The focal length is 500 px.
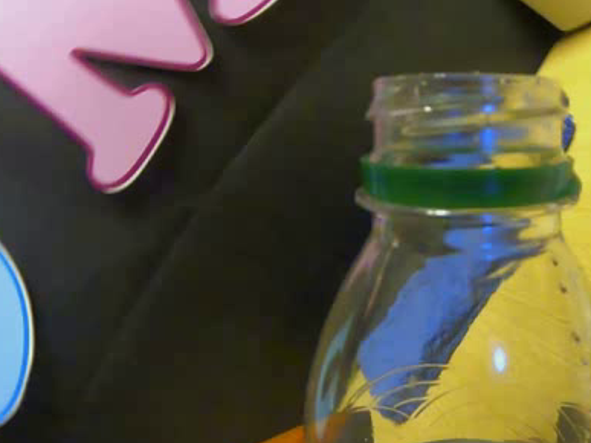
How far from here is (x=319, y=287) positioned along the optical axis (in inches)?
20.21

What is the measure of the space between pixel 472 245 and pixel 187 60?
0.455m

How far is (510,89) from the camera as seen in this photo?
7.0 centimetres

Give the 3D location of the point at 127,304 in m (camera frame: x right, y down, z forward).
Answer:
(-0.179, 0.096, 0.481)

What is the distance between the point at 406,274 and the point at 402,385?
22mm

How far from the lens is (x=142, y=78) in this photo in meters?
0.460

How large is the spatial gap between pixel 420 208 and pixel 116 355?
0.489m

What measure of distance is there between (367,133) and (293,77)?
0.343ft

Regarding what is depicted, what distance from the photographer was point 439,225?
0.250 ft

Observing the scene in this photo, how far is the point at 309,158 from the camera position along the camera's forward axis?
1.643ft

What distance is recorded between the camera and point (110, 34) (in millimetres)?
449

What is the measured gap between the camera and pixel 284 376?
0.521 meters

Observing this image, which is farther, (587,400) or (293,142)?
(293,142)

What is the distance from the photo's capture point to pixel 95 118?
456mm

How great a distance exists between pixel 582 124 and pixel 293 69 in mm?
296

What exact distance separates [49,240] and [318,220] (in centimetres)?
28.9

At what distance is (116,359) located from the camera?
48.3cm

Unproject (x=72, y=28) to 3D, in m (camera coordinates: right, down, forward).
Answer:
(-0.254, -0.212, 0.441)

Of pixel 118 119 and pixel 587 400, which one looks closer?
pixel 587 400

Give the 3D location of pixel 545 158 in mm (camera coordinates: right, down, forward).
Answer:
(40, -12, 71)

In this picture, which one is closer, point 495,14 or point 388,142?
point 388,142
